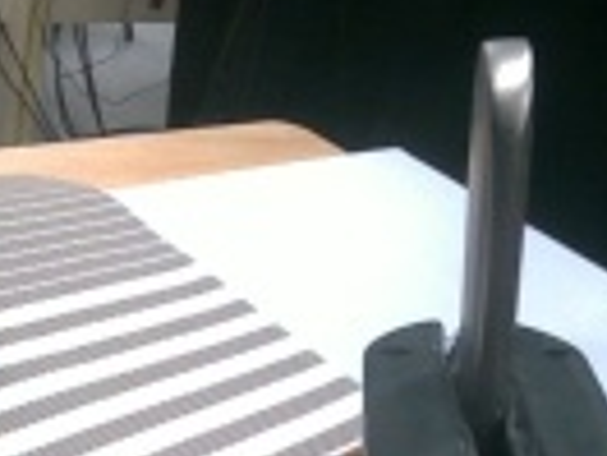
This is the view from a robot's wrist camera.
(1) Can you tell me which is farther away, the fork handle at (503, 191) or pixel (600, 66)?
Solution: pixel (600, 66)
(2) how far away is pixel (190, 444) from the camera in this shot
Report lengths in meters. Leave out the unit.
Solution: 0.367
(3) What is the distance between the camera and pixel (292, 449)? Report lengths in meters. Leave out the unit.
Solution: 0.381
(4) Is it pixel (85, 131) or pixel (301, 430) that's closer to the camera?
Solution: pixel (301, 430)
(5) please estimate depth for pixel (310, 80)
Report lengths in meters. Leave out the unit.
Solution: 1.654
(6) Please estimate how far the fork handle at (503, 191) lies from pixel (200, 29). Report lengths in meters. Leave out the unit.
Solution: 1.565
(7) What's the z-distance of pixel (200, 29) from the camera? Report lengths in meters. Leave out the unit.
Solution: 1.610
